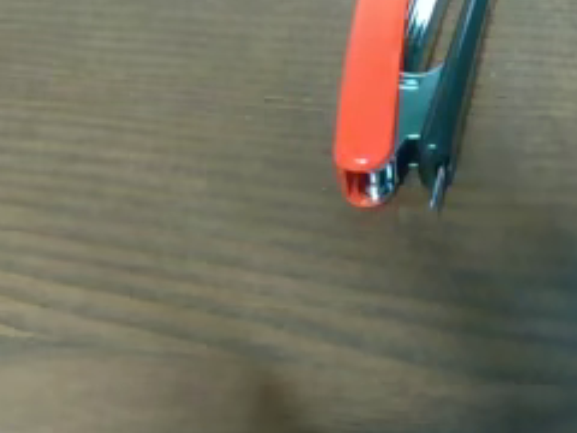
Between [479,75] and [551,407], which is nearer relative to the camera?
[551,407]

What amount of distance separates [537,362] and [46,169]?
0.150m

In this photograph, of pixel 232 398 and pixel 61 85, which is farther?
pixel 61 85

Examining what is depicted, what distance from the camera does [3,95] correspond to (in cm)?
25.7

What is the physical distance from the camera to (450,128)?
0.679 feet

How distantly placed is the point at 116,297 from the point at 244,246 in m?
0.036

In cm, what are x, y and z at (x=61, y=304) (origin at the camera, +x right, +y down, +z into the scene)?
(-6.0, 2.3, 21.6)

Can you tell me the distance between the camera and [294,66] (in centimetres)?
24.1

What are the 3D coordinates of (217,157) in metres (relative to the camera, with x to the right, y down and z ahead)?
(-0.020, -0.017, 0.229)

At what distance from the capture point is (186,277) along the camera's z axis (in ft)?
0.696

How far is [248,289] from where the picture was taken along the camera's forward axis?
0.207m

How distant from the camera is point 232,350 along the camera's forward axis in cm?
19.9

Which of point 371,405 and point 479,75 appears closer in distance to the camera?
point 371,405

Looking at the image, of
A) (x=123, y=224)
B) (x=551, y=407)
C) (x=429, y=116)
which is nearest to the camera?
(x=551, y=407)

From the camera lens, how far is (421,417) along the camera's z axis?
18.2cm

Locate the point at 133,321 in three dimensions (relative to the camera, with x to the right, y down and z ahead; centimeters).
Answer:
(-4.0, 2.7, 20.9)

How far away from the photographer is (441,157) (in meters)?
0.202

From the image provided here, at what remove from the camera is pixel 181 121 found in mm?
238

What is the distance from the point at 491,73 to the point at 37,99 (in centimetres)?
14.1

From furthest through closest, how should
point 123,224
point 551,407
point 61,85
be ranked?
point 61,85
point 123,224
point 551,407

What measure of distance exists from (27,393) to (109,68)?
105 mm

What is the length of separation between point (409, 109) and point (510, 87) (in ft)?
0.132

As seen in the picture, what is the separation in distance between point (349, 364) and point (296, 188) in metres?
0.053
